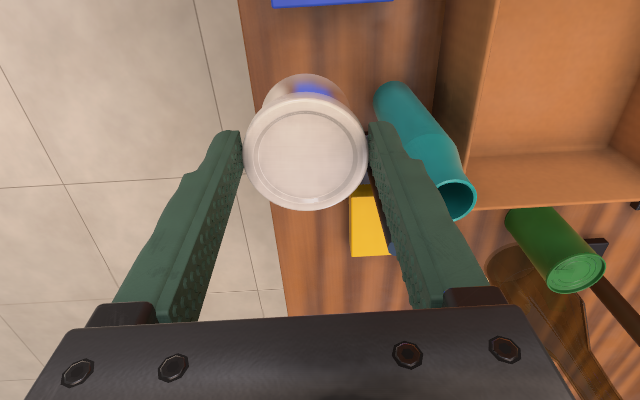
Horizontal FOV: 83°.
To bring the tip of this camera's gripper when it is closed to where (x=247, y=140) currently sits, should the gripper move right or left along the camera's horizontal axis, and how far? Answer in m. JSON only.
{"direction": "left", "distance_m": 0.024}

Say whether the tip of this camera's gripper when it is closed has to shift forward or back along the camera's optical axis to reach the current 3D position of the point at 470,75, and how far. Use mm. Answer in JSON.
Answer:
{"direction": "forward", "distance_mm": 104}

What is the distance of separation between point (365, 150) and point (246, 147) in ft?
0.170

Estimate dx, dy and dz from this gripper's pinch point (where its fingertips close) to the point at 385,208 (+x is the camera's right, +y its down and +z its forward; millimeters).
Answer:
(30, 29, -41)

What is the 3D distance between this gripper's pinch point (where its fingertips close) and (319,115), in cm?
2.0

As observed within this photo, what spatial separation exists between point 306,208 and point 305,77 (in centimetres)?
6.6

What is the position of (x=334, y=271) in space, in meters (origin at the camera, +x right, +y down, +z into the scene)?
(0.020, 0.099, 0.499)

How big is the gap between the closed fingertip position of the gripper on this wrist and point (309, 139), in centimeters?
1.0

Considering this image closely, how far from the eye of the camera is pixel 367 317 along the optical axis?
6.3 centimetres

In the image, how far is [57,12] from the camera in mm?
971

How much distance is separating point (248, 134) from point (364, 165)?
53 millimetres

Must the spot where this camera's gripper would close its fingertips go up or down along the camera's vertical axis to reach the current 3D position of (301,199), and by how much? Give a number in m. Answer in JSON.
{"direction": "down", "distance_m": 0.026}

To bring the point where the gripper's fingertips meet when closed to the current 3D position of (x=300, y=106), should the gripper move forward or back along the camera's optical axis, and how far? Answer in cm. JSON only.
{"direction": "back", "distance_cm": 2.0}

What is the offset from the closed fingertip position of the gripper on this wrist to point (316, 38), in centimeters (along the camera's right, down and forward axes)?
(0.4, -12.1, 16.3)

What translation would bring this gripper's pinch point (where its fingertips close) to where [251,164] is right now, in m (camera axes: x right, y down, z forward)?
(-0.024, 0.011, -0.006)

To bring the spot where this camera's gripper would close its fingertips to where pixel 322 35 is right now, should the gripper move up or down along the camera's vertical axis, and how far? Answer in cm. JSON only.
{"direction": "up", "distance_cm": 12.3}

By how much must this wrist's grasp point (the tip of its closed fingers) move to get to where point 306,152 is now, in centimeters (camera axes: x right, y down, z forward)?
(0.1, 0.5, -0.7)

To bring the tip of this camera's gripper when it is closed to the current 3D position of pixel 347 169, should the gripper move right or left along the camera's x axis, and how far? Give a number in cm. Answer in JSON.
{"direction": "right", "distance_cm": 1.9}

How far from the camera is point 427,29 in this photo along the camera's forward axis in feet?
1.074

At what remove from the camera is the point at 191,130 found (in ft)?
3.845
